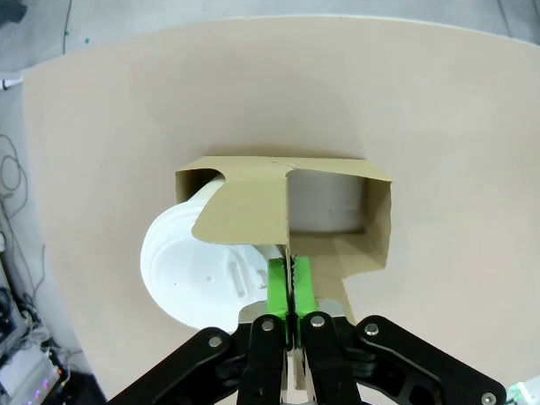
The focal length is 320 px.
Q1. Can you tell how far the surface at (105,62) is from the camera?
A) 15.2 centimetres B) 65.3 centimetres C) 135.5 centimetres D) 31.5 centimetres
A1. D

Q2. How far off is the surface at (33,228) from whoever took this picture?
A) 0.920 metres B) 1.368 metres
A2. B

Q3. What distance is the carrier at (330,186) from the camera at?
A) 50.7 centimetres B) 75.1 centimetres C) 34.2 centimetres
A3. C

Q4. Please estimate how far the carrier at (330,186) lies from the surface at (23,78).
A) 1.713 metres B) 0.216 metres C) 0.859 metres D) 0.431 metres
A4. D

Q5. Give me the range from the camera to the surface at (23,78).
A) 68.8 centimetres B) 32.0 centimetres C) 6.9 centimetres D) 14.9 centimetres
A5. B

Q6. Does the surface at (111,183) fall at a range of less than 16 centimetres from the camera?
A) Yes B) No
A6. B

